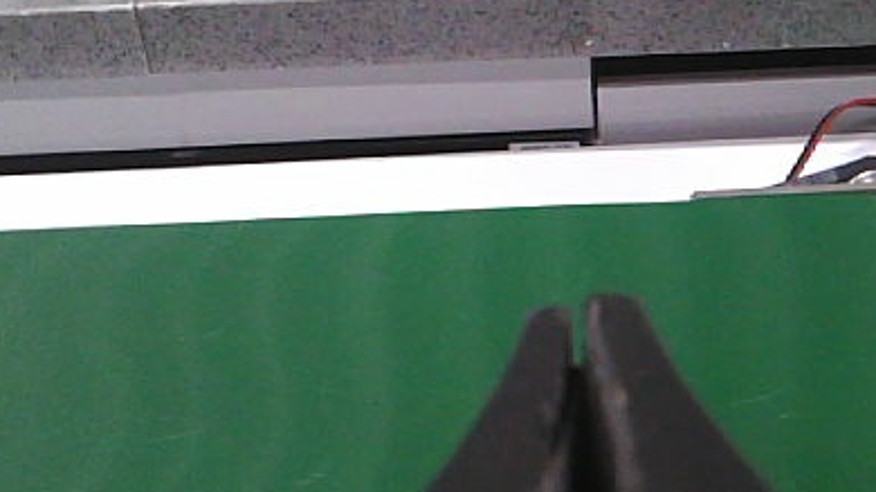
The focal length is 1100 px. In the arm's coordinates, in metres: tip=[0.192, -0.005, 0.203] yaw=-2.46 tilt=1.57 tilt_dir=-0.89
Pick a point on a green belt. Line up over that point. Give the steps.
Green belt: pixel (311, 338)
Spot straight below the gripper: below the picture
Error right in the picture ≈ -0.091 m
Error up in the picture ≈ 0.186 m
Picture right, in the arm's axes = (cos(yaw), sin(yaw)) = (cos(-2.46), sin(-2.46)) = (-0.777, -0.630)
Picture up, in the arm's axes = (-sin(yaw), cos(yaw)) = (0.630, -0.777)
Move = error right × picture right + error up × picture up = -0.091 × (-0.777, -0.630) + 0.186 × (0.630, -0.777) = (0.188, -0.087) m
Target = tip + move = (0.192, -0.005) + (0.188, -0.087) = (0.380, -0.092) m
Distance to move = √(0.188² + (-0.087)²) = 0.207 m
Lined up before moving (within 0.02 m)? 0.207 ≥ 0.02, so no
